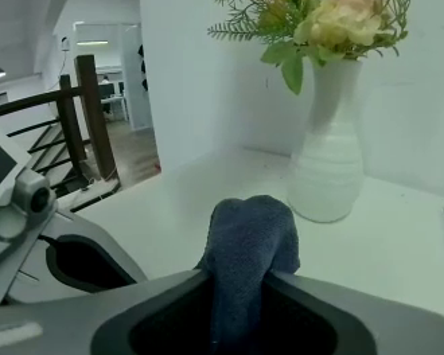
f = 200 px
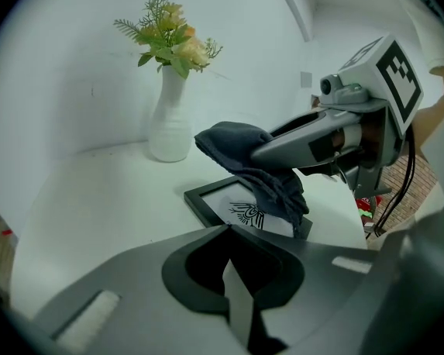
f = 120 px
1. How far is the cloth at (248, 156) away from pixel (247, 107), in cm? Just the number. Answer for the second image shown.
66.3
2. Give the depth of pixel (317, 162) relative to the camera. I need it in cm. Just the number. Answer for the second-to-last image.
21.4
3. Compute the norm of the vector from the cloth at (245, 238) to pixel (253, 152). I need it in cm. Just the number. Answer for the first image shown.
41.6
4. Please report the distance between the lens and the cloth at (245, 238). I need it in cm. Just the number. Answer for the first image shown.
10.2
